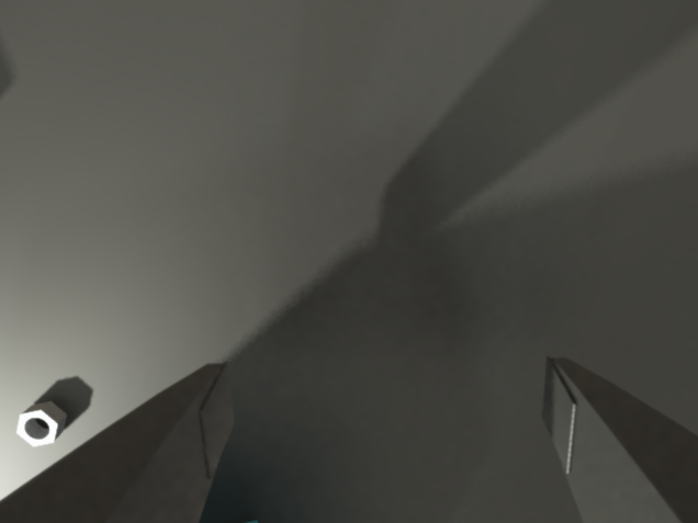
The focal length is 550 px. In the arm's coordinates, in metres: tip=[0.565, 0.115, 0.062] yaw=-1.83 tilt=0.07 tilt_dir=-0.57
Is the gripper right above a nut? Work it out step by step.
Nut: at (35, 430)
Spot straight below the gripper: (385, 346)
Gap right in the picture ~ -0.096 m
Gap up in the picture ~ -0.021 m
Picture right, in the arm's axes = (cos(yaw), sin(yaw)) = (cos(-1.83), sin(-1.83)) = (-0.256, -0.967)
Picture up, in the arm's axes = (-sin(yaw), cos(yaw)) = (0.967, -0.256)
Move = gap right * picture right + gap up * picture up = -0.096 * (-0.256, -0.967) + (-0.021) * (0.967, -0.256) = (0.004, 0.098) m
New position = tip + move = (0.565, 0.115) + (0.004, 0.098) = (0.569, 0.213) m
Distance to move = sqrt(0.004**2 + 0.098**2) = 0.098 m
Lined up (within 0.02 m)? 0.098 >= 0.02, so no
